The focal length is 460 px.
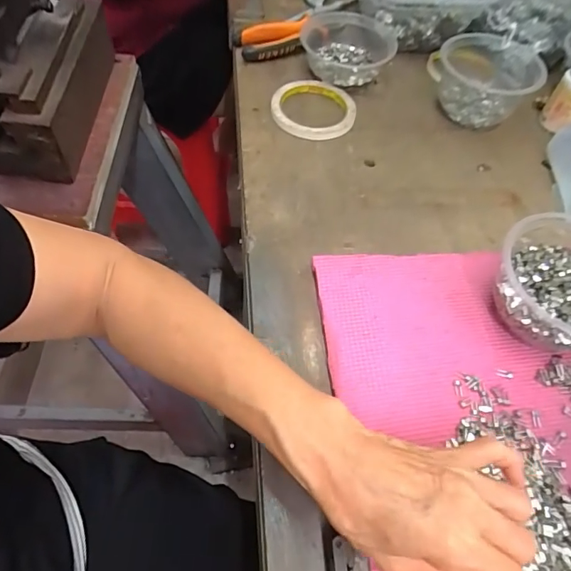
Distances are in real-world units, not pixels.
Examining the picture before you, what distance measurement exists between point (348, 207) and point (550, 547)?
31.9 centimetres

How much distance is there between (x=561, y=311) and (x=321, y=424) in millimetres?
218

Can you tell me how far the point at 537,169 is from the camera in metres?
0.523

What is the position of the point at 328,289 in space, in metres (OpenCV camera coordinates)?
(0.037, 0.004, 0.397)

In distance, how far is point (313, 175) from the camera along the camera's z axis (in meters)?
0.486

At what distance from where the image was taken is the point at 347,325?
1.246 feet

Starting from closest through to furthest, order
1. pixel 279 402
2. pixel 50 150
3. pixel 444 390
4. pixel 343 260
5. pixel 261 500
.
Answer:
pixel 279 402, pixel 261 500, pixel 444 390, pixel 343 260, pixel 50 150

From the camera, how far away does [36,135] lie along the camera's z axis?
0.456 metres

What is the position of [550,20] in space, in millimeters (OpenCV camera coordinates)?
(337, -336, 603)

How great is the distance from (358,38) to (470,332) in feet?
1.361

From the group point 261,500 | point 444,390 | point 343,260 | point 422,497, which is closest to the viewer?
point 422,497

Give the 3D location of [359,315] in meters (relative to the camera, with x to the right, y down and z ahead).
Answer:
(0.062, 0.025, 0.386)

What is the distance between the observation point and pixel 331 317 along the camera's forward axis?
383mm

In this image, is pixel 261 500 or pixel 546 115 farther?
pixel 546 115

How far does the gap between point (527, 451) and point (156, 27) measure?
0.807 m

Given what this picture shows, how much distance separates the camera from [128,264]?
327mm

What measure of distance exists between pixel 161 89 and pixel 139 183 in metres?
0.229

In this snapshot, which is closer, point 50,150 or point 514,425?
point 514,425

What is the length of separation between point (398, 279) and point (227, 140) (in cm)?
93.9

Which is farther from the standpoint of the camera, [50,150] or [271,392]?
[50,150]

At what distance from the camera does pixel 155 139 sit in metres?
0.752

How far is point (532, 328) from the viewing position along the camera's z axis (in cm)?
35.9

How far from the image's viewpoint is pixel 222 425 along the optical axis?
3.251 ft
